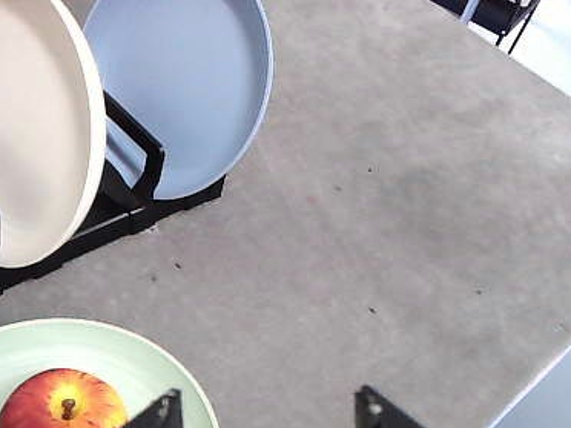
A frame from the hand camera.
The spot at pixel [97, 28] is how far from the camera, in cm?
60.2
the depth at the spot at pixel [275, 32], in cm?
86.1
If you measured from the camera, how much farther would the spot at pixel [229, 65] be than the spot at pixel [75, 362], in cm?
10.9
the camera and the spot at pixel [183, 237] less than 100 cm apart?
yes
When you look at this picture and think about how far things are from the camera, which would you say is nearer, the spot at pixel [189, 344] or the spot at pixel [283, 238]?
spot at pixel [189, 344]
